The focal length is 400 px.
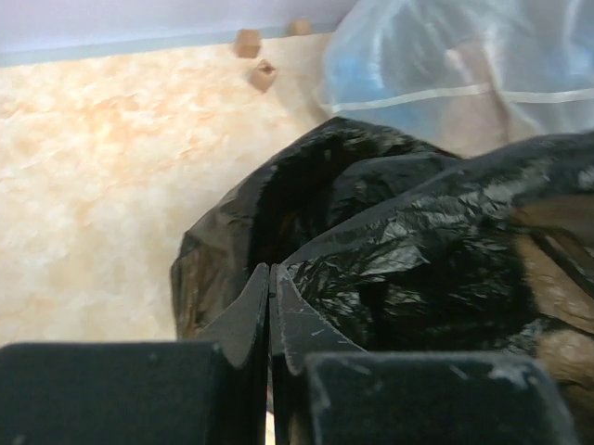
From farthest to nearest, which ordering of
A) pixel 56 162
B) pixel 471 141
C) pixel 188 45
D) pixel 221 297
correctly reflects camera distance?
pixel 188 45 > pixel 471 141 > pixel 56 162 > pixel 221 297

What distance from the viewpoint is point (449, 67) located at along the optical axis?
1.557ft

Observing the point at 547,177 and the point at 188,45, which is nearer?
the point at 547,177

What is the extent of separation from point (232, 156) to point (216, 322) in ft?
1.613

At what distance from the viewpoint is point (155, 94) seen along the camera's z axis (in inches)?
21.62

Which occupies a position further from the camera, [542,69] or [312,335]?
[542,69]

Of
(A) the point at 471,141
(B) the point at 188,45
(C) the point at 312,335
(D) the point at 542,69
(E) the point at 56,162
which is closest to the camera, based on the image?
(C) the point at 312,335

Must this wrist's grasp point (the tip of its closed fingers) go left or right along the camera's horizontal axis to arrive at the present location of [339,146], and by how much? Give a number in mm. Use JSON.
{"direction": "right", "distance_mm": 43}

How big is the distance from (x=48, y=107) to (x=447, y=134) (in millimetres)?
514

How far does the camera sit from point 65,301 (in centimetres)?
42.2

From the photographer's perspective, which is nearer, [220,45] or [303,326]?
[303,326]

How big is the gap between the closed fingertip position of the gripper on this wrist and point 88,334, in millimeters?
363

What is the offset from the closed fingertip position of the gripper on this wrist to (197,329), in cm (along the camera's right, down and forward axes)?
(-8.0, 7.6, 20.4)

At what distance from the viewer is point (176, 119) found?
54.8 cm

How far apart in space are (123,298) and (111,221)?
0.096m

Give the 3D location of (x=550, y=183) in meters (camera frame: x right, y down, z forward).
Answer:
(0.116, -0.018, 0.191)

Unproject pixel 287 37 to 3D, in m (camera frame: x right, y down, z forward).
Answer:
(-0.018, -0.314, 0.678)

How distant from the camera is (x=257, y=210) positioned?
0.875 ft

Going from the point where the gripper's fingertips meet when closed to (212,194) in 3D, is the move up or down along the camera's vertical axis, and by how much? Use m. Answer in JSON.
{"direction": "up", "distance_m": 0.057}

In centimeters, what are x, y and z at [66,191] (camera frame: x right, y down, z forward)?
(-27.6, -3.7, 46.0)

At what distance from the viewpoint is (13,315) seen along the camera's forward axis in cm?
39.9

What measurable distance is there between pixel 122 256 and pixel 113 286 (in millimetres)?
37

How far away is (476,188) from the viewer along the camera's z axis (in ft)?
0.651

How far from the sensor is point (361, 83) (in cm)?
53.4

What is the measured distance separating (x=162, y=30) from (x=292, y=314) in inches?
24.11

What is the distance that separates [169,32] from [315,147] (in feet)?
1.379

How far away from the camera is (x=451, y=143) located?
1.787ft
